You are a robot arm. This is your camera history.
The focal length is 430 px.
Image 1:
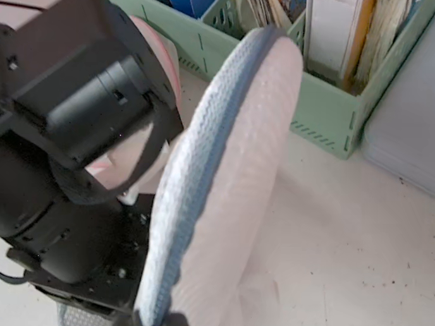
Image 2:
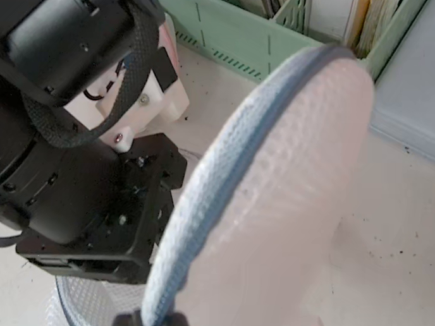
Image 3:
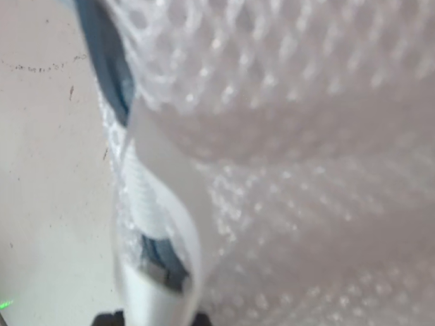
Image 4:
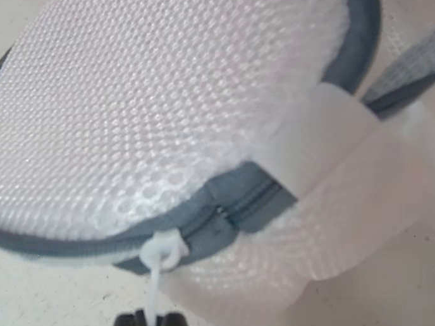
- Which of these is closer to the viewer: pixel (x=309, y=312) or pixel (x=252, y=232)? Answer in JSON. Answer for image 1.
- {"value": "pixel (x=252, y=232)"}
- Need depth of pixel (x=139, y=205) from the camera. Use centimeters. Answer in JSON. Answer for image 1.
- {"value_cm": 27.3}
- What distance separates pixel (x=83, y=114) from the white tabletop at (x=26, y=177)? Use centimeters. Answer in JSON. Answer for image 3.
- {"value_cm": 10.3}
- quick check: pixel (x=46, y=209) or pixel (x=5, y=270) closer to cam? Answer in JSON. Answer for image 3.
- {"value": "pixel (x=46, y=209)"}
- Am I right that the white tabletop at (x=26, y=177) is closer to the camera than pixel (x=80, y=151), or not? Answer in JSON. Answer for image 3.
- {"value": false}
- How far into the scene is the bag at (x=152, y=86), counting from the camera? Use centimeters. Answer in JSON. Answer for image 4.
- {"value_cm": 10.7}
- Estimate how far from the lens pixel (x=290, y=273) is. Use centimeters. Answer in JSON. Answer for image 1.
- {"value_cm": 38.9}
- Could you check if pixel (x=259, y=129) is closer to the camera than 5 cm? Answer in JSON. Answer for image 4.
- {"value": false}
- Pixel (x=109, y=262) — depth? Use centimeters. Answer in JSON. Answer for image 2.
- {"value_cm": 23.2}
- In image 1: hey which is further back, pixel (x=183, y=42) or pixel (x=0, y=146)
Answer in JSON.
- {"value": "pixel (x=183, y=42)"}
